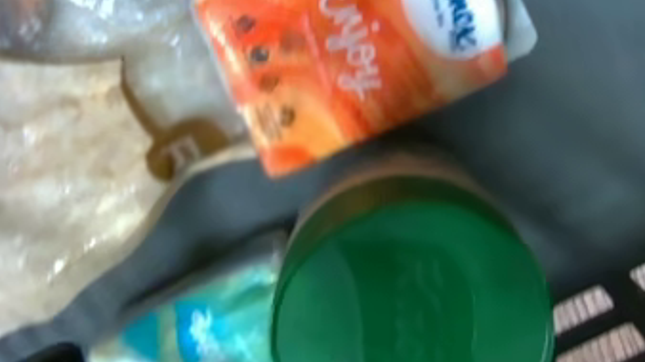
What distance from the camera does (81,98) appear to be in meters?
0.178

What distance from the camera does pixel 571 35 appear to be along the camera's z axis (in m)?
0.202

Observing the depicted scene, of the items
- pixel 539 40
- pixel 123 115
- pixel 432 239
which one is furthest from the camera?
pixel 539 40

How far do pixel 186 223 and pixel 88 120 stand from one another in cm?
5.9

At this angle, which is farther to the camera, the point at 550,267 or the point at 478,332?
the point at 550,267

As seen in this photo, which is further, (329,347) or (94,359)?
(94,359)

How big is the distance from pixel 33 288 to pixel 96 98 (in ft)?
0.210

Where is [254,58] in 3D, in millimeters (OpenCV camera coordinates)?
(-16, -30, 154)

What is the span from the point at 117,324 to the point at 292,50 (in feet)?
0.389

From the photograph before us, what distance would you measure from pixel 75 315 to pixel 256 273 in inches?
3.06

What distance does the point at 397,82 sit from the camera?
16.5cm

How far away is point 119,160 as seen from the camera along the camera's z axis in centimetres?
18.2

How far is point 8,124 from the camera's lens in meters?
0.178

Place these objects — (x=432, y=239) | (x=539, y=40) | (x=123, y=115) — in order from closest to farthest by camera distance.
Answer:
(x=432, y=239), (x=123, y=115), (x=539, y=40)

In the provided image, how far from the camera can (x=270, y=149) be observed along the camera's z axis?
163mm

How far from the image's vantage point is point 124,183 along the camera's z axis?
184 mm

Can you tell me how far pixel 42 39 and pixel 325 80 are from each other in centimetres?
7.9

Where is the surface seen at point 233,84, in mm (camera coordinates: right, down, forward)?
(-21, -24, 156)

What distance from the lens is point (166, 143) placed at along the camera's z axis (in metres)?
0.184

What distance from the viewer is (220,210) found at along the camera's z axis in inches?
8.87

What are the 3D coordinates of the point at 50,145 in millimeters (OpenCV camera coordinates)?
(-74, -10, 180)

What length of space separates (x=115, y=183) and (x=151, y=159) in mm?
12

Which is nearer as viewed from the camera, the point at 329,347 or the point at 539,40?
the point at 329,347
